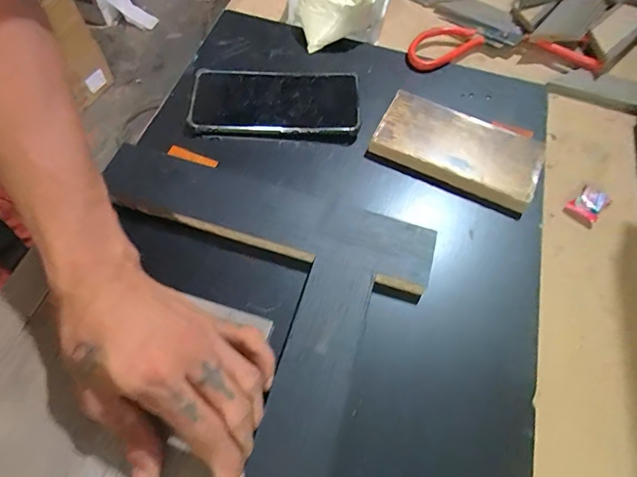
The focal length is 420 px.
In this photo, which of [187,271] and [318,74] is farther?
[318,74]

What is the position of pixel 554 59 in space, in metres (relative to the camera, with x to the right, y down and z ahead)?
(0.267, -0.202, 0.468)

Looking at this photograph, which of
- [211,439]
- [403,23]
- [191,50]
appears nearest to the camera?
[211,439]

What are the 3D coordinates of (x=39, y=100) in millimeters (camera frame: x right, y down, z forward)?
(-181, -90, 270)

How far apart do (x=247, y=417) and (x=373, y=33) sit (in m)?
0.405

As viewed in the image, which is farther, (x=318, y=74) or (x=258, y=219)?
(x=318, y=74)

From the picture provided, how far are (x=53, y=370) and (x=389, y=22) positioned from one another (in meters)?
0.513

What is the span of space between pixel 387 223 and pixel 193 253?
0.546 ft

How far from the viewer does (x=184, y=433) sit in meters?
0.228

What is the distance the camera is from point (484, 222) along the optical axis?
14.67 inches

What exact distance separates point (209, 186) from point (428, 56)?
0.953 feet

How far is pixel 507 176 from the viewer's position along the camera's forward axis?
37.3cm

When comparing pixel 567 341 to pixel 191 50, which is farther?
pixel 191 50

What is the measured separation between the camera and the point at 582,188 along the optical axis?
0.387 m

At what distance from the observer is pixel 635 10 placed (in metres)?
0.490

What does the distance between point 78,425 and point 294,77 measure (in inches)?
13.64

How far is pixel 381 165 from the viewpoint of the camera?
0.396m

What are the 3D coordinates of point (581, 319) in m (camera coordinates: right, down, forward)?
(0.211, 0.065, 0.332)

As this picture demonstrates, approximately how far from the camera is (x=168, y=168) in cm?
37.2

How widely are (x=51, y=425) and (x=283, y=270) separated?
7.31 inches

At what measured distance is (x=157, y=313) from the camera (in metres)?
0.259

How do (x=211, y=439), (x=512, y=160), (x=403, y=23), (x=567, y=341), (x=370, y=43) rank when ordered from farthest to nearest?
(x=403, y=23)
(x=370, y=43)
(x=512, y=160)
(x=567, y=341)
(x=211, y=439)

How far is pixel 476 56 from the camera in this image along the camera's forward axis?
0.471 m
